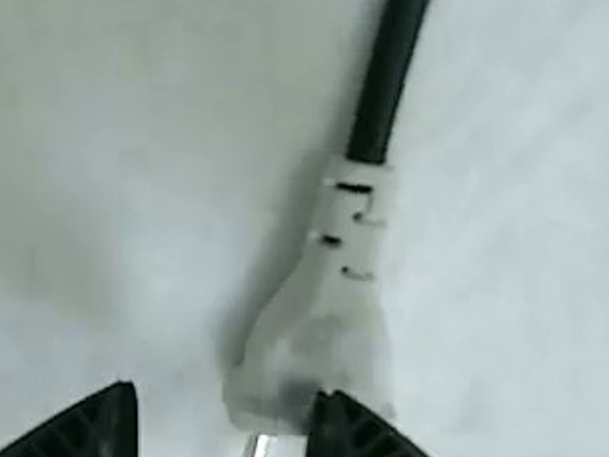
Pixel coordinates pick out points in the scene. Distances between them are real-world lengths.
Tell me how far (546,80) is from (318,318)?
0.044 m

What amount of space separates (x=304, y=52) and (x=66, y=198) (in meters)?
0.038

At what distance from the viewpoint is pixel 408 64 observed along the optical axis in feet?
0.403

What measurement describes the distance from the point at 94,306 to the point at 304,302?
31 mm

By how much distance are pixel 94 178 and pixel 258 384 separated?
0.040 meters

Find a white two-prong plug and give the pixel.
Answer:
[326,318]

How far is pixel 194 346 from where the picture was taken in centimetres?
13.5

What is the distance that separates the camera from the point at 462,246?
0.136m

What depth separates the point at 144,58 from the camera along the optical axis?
11.9 centimetres

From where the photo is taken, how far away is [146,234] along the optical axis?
12.8 centimetres

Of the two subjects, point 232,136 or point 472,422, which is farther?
point 472,422

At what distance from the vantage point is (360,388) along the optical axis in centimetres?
14.0

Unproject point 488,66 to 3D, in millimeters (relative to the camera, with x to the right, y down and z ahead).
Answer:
(24, -21, 127)

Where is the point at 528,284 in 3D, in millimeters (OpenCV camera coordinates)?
(32, 8, 140)

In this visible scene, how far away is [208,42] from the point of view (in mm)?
119

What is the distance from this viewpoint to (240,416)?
139mm
